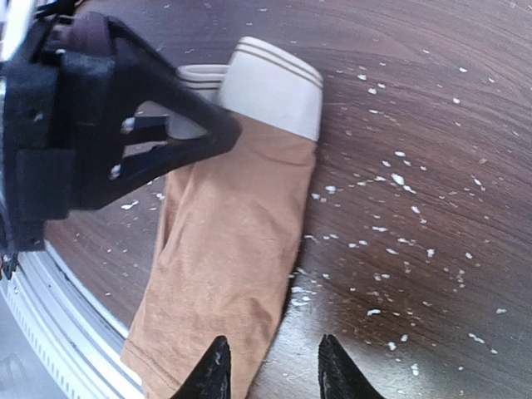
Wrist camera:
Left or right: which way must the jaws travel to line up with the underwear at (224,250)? The underwear? left.
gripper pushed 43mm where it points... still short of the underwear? Yes.
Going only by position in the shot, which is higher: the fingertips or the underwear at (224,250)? In the shot, the underwear at (224,250) appears higher than the fingertips.
